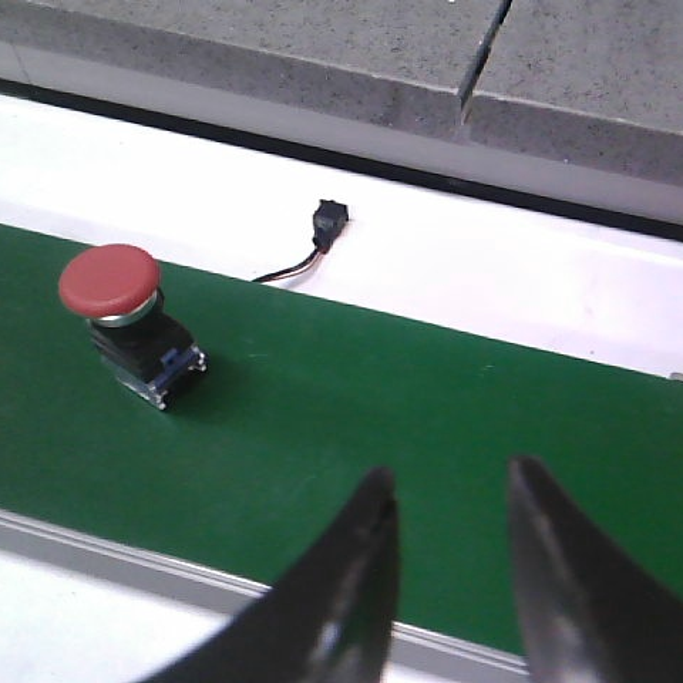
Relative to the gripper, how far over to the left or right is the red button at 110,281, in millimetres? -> 137 millimetres to the left
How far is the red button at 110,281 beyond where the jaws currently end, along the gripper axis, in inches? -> 6.7 inches
